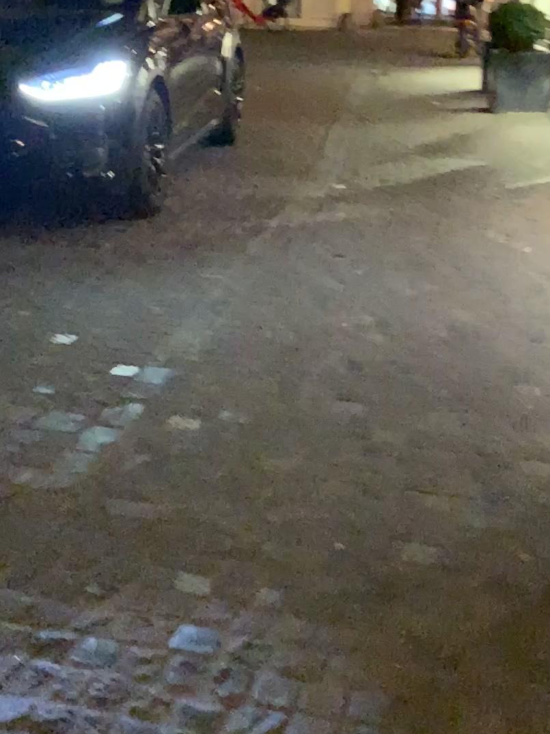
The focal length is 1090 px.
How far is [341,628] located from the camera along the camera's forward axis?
7.94 feet

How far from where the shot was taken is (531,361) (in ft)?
13.5

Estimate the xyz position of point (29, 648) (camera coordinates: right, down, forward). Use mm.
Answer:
(-521, 600, 2308)

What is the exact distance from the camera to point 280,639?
2.38 m

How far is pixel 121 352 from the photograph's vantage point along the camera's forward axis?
4086mm

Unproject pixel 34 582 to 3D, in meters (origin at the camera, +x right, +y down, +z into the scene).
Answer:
(-0.57, 0.51, 2.56)

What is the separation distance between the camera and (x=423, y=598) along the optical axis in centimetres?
254

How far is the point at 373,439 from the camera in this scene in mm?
3414

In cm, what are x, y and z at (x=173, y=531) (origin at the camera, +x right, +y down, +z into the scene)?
(-26, 43, 281)

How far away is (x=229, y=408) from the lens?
3612 mm

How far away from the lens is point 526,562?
107 inches

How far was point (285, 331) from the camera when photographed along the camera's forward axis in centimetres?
440
